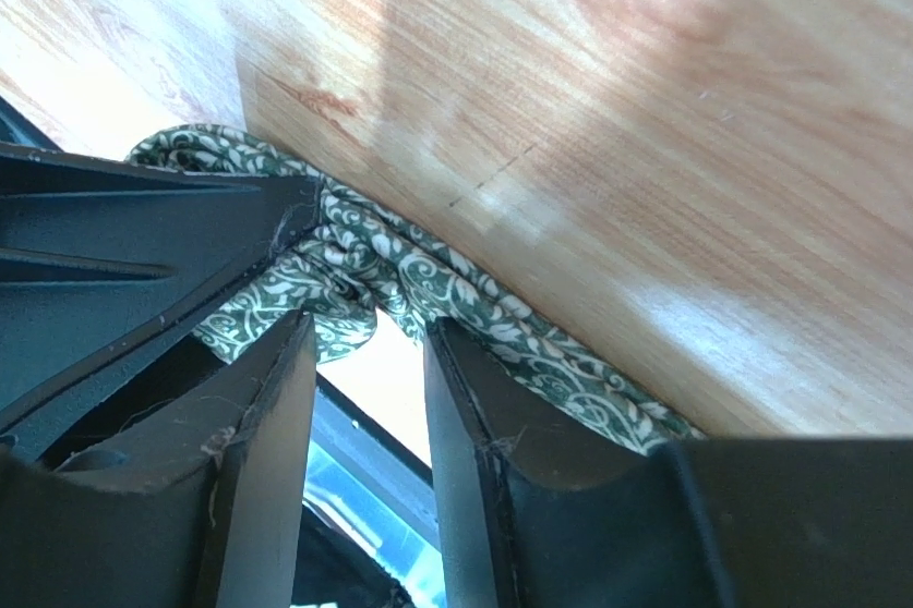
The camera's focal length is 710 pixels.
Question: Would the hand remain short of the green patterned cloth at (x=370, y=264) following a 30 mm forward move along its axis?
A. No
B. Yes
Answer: A. No

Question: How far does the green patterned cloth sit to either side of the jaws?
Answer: right 1 mm

